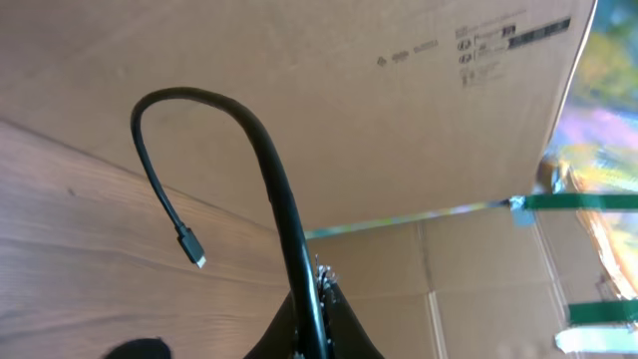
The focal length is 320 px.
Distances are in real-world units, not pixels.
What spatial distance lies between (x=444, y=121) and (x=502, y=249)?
1.827ft

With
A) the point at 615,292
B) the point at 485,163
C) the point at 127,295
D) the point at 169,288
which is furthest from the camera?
the point at 615,292

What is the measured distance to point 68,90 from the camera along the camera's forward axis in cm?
42.6

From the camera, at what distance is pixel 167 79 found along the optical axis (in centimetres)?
42.4

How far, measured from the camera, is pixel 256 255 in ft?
3.15

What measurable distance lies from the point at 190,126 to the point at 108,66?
0.481 ft

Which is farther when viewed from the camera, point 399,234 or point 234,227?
point 399,234

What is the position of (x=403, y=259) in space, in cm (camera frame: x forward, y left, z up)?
(100.5, -25.9, -24.7)

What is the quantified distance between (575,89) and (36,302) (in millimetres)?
1308

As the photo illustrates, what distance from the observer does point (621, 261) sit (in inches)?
31.59

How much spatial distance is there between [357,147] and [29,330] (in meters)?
0.57

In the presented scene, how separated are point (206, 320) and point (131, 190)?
0.33 metres

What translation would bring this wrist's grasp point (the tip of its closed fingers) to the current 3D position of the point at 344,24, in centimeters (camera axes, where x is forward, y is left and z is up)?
(27.4, -2.9, 21.2)

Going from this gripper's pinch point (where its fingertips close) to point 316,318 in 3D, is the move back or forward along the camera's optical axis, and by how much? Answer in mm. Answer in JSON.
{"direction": "back", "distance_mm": 23}

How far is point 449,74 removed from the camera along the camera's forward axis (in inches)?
17.88

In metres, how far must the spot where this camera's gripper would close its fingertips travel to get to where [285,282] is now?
1.03

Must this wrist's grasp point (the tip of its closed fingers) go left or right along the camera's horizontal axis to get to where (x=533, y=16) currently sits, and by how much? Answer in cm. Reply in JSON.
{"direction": "right", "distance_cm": 25.3}

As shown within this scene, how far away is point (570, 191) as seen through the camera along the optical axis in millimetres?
861

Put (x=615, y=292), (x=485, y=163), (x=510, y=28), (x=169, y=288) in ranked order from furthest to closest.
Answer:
(x=615, y=292) → (x=485, y=163) → (x=169, y=288) → (x=510, y=28)

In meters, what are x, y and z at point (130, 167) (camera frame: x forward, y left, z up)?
(0.619, 0.365, 0.025)

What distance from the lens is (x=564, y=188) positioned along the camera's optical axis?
2.816 feet

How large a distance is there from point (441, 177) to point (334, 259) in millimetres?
482

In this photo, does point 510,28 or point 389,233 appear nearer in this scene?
point 510,28

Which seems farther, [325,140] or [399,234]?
[399,234]

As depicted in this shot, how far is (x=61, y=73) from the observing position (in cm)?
39.9

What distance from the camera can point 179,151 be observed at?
0.58m

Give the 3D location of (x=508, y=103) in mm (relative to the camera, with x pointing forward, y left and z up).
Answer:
(523, -308, 125)
